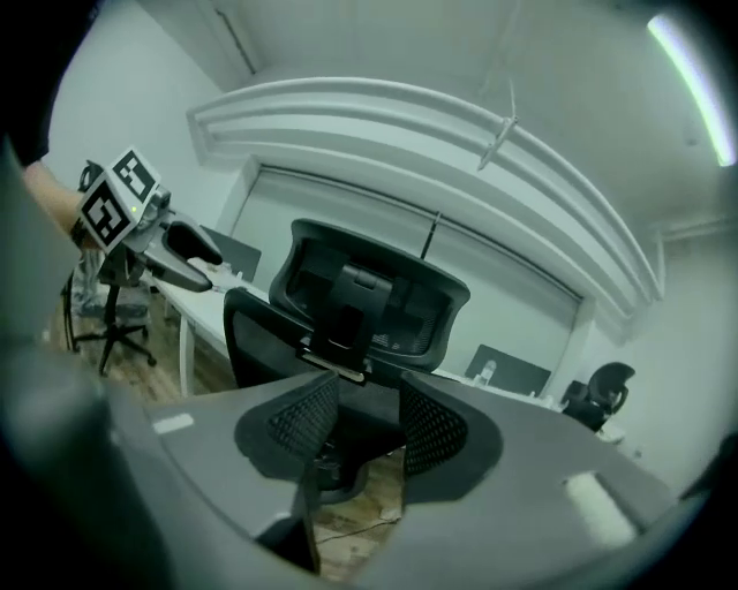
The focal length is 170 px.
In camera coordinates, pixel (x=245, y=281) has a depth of 102.9 cm.
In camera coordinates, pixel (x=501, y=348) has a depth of 117.6 cm.
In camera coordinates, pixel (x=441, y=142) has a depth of 90.0 cm.
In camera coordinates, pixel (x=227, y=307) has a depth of 28.5 cm.
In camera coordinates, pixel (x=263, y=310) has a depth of 25.6 cm.
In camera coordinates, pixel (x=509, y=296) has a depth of 116.9 cm.
